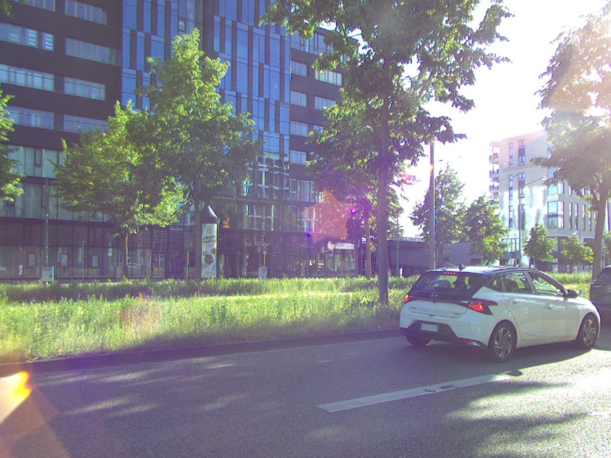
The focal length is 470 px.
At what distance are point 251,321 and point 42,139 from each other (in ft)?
125

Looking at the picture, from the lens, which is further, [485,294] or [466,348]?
[466,348]

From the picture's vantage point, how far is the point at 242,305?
8837mm

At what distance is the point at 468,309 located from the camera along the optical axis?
7382mm

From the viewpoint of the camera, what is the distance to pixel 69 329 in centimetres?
678

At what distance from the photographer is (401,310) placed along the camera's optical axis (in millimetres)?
8244

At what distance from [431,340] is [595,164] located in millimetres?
10163

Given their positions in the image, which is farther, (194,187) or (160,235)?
(160,235)

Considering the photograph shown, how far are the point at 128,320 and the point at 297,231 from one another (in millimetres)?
46627

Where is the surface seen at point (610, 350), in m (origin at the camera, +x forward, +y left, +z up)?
(8.45, -5.15, -2.00)

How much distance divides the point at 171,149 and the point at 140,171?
5.25 ft

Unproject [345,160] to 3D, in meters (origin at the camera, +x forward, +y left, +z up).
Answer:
(10.91, -0.86, 1.48)

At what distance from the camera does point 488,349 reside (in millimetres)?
7374

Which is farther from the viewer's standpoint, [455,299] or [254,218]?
[254,218]

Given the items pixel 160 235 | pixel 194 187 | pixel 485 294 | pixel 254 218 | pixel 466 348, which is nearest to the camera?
pixel 485 294

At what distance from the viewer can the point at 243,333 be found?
790cm

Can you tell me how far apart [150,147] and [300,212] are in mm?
40510

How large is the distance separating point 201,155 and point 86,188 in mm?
13455

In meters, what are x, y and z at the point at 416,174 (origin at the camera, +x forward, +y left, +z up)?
(26.15, -5.88, 2.77)

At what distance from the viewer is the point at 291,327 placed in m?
8.52

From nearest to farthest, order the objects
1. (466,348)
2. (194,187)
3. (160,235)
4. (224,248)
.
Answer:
(466,348) → (194,187) → (160,235) → (224,248)

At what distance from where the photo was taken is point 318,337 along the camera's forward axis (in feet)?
28.0

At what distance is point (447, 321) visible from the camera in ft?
24.5
